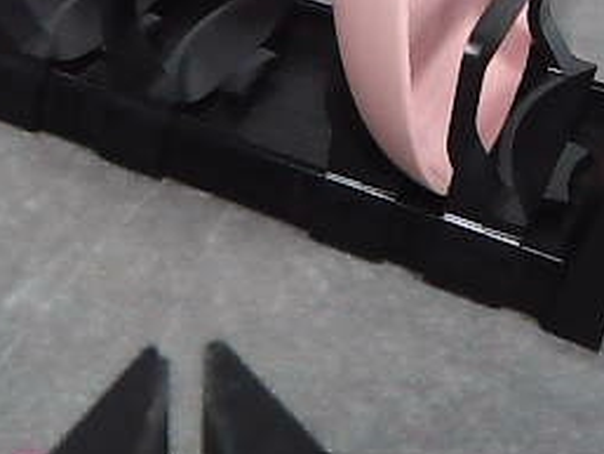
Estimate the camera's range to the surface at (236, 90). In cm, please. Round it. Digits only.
37
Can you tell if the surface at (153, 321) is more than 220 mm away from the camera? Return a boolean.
True
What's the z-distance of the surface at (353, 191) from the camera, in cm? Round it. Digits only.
32
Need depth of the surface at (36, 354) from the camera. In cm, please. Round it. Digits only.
28
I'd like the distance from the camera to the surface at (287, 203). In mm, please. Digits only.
334
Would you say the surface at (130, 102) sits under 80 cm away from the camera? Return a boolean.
True
